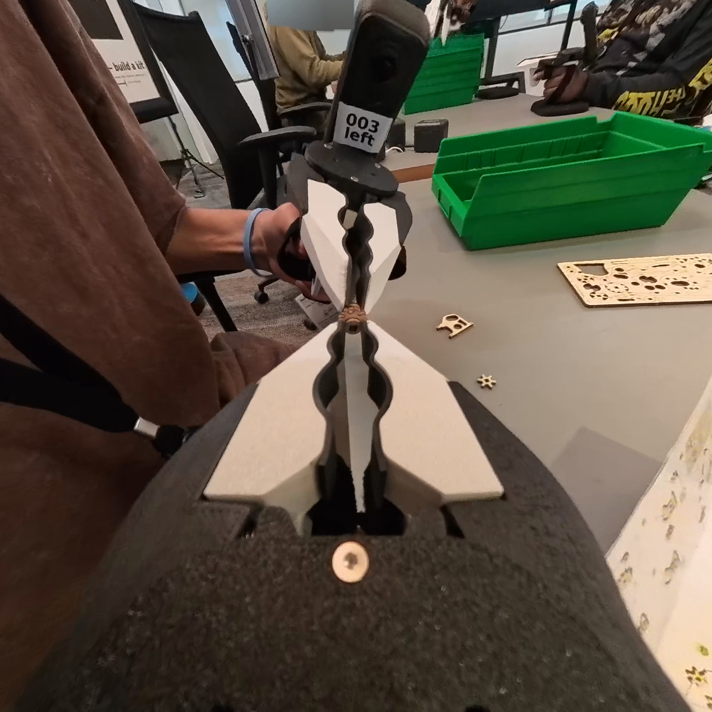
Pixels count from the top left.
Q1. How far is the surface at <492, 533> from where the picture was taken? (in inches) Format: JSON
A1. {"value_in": 2.2}

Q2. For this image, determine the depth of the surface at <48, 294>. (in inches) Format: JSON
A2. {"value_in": 6.1}

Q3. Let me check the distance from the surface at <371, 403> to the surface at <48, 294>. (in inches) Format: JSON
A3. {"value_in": 8.8}

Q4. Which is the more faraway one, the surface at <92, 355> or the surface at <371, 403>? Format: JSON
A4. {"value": "surface at <371, 403>"}

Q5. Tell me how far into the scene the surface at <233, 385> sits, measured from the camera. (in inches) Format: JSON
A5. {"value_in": 13.5}

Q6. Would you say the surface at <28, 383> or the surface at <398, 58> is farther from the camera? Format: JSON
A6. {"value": "surface at <398, 58>"}

